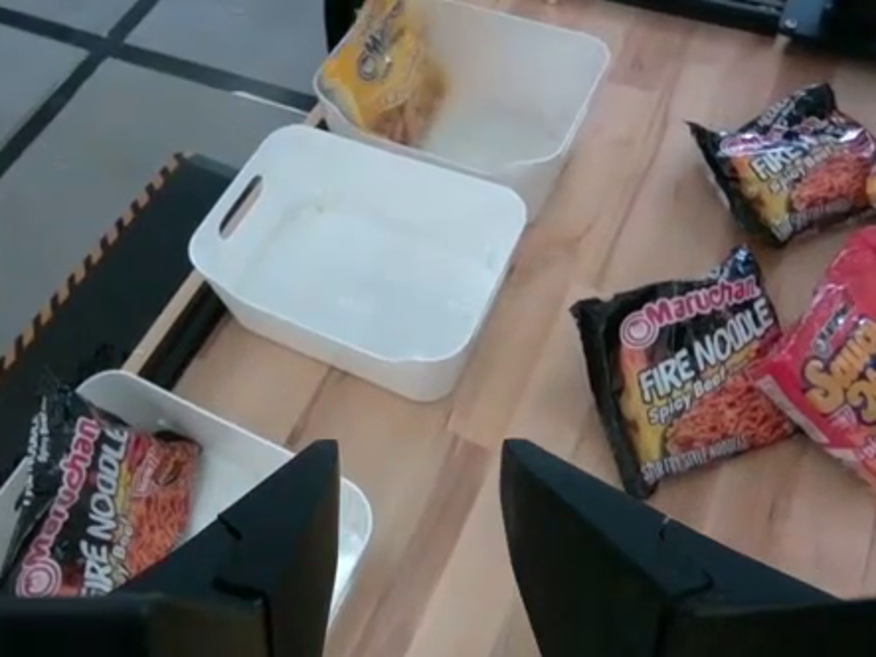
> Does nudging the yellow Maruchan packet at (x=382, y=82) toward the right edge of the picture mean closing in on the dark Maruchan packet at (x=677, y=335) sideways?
yes
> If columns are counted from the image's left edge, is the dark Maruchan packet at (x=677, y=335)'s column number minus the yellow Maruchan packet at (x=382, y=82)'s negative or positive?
positive
